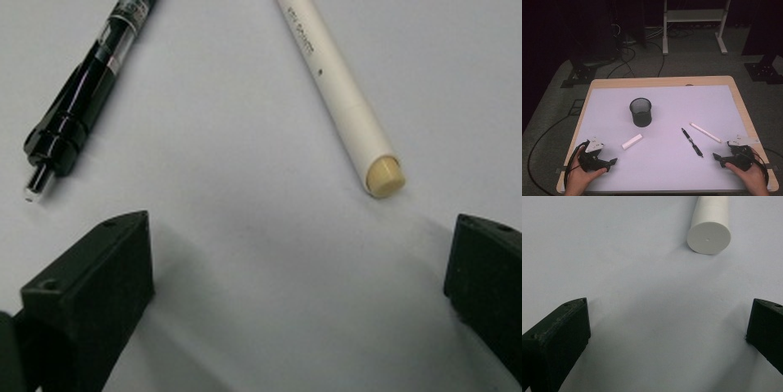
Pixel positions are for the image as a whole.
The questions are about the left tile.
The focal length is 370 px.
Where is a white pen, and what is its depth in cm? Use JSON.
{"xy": [339, 97], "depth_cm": 12.2}
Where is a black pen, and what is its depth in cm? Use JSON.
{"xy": [85, 89], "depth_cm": 12.5}
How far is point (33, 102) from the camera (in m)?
0.14
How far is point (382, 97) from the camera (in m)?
0.14
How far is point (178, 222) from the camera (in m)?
0.11
